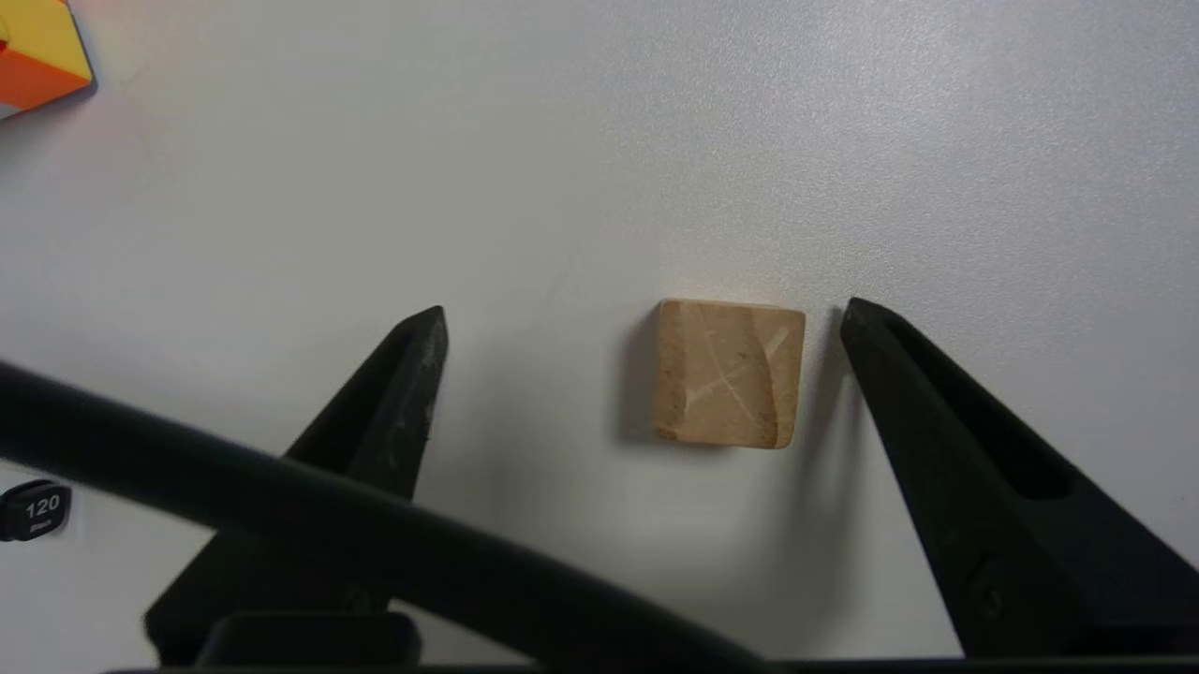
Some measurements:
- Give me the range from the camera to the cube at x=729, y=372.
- 10.9 centimeters
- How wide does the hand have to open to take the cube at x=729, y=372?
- 2.6 centimeters
